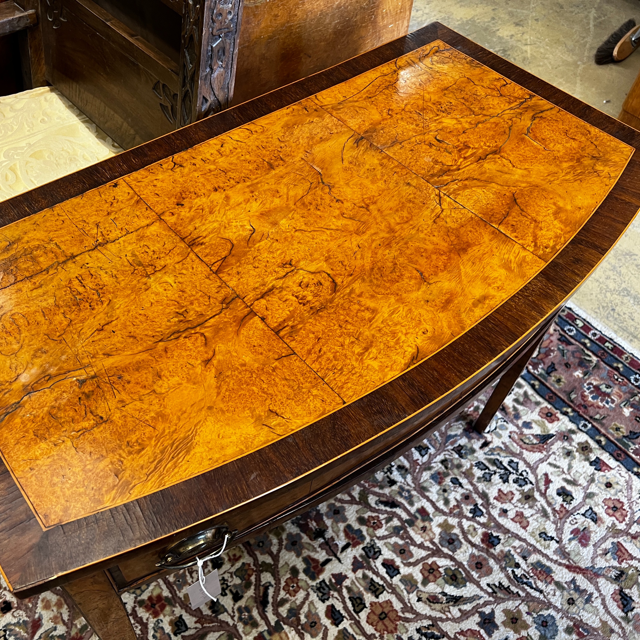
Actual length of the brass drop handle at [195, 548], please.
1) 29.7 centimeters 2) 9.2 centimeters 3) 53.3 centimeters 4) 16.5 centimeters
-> 2
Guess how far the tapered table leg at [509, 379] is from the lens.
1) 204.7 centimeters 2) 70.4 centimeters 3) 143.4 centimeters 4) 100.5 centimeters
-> 3
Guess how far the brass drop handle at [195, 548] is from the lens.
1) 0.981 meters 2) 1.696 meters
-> 1
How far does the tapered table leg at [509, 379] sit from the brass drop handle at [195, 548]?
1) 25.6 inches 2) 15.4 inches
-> 1
